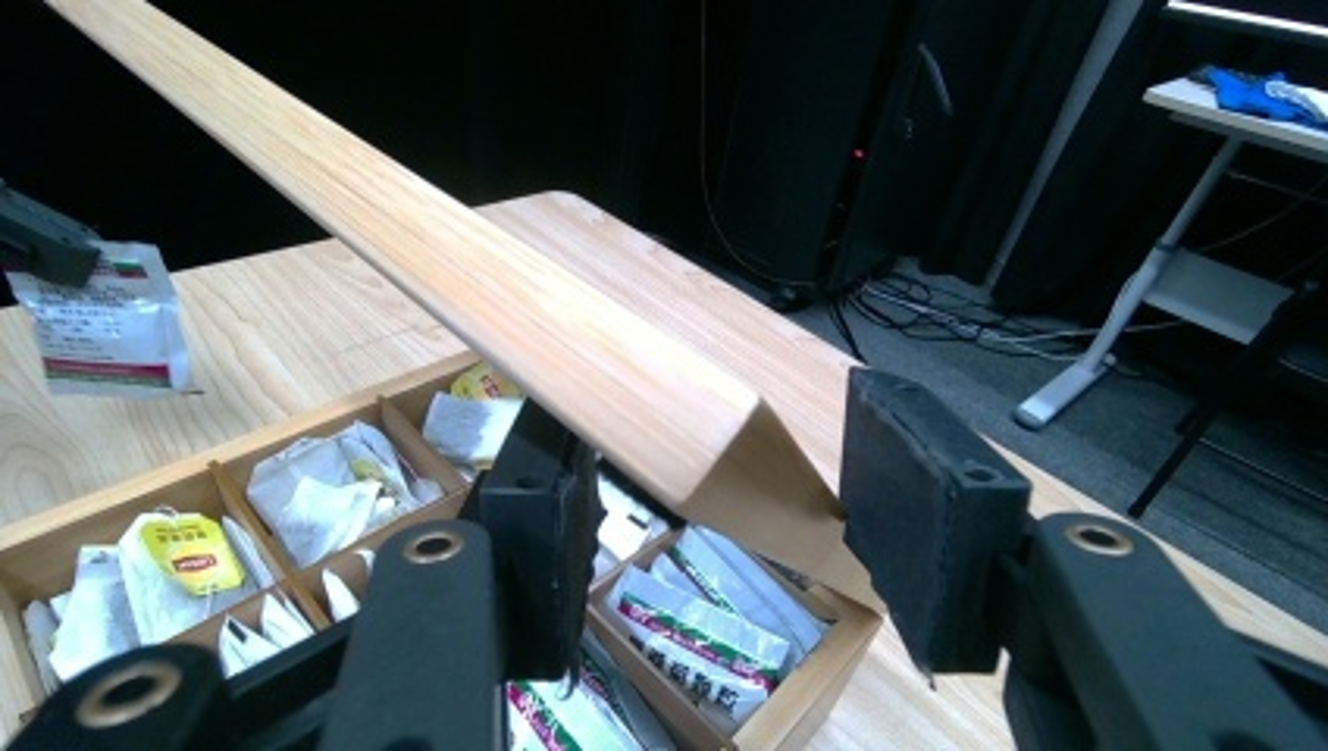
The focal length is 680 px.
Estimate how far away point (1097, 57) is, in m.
1.735
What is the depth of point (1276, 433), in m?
1.778
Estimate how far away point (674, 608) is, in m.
0.238
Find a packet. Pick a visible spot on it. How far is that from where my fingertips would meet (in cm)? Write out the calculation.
Where the fingertips would meet: at (716, 415), depth: about 11.2 cm
Packet: at (114, 348), depth: about 32.1 cm
Ahead = object depth - fingertip depth = 32.1 - 11.2 = 20.9 cm
Right of the fingertips: about -27.0 cm
Down from the fingertips: about -1.9 cm
Total distance = sqrt(ahead^2 + right^2 + down^2) = sqrt(20.9^2 + (-27.0)^2 + (-1.9)^2) = 34.2 cm
